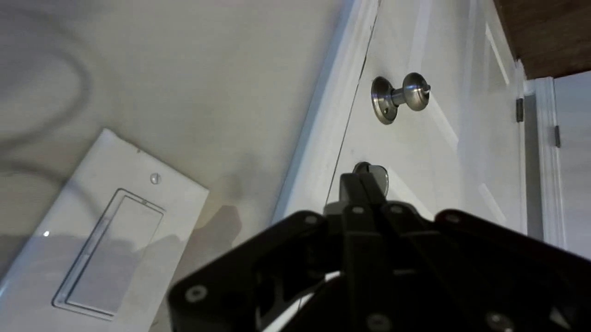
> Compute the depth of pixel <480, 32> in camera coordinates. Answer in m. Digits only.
1.067
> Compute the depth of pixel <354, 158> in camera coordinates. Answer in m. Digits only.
0.416
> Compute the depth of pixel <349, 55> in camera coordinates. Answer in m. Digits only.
0.399
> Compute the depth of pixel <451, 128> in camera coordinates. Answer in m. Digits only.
0.722
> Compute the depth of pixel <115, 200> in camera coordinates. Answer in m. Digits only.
0.198
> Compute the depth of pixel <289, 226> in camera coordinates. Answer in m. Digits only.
0.116
